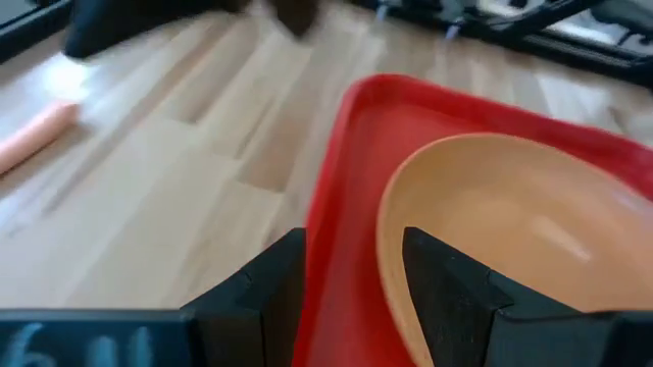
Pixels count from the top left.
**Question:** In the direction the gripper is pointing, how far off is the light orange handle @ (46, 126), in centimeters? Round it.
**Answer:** 15

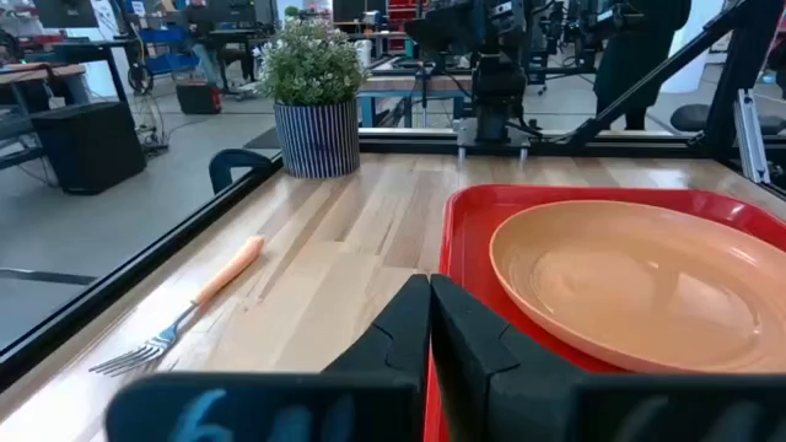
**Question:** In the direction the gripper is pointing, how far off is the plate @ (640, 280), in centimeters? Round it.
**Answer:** 23

